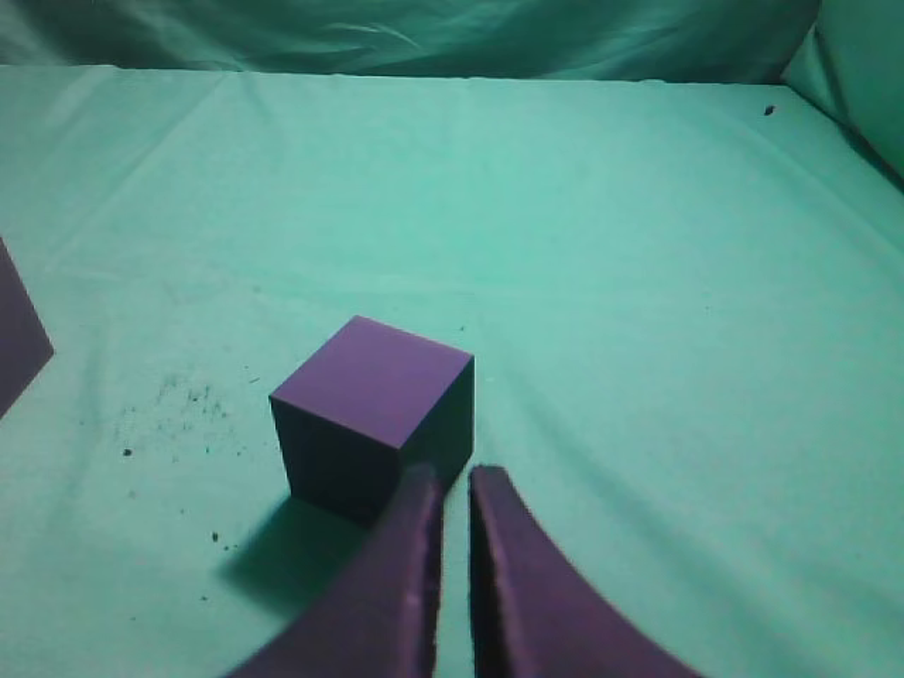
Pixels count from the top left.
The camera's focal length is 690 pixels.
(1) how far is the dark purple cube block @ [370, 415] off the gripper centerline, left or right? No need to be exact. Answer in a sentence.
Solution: In the left-right direction, the dark purple cube block @ [370, 415] is displaced from the claw by 1 inch left.
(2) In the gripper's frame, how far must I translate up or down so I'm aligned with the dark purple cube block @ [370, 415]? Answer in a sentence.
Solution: For the arm to point straight at the dark purple cube block @ [370, 415], its up/down shift in gripper coordinates is 2.3 inches down.
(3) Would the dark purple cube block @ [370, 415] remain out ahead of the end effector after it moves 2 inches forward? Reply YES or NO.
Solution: YES
